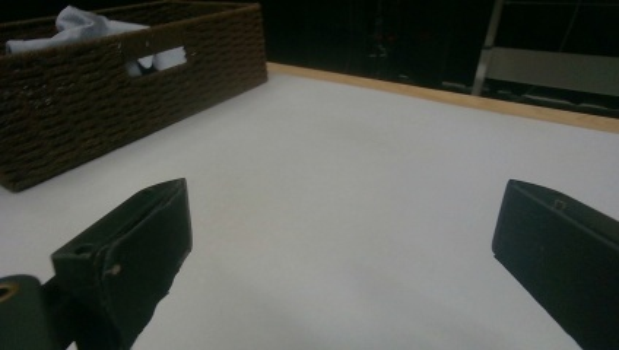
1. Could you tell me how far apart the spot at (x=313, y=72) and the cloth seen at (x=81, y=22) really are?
About 348 millimetres apart.
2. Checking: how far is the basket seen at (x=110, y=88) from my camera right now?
351 millimetres or so.
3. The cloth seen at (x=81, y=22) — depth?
The depth is 410 millimetres.
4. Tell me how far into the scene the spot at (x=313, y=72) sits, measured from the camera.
The camera is 578 millimetres from the spot at (x=313, y=72).
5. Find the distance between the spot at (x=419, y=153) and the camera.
Its depth is about 335 millimetres.
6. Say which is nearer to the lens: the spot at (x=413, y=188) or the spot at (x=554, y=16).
The spot at (x=413, y=188) is closest.
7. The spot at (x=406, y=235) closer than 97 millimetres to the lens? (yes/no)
no
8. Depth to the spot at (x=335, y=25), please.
That's 1677 millimetres.
